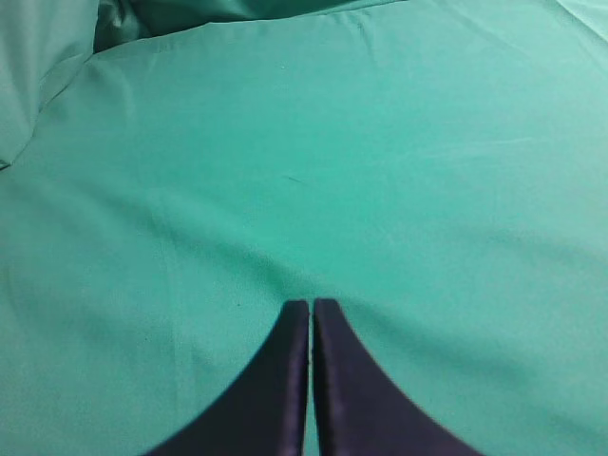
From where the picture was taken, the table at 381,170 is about 353 millimeters away.
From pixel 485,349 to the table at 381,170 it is 152 millimeters.
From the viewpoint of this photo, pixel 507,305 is 266 millimeters away.
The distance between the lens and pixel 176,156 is 384 millimeters.
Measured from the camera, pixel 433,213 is 318 millimeters away.
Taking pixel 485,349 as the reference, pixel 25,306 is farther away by 43 millimeters.
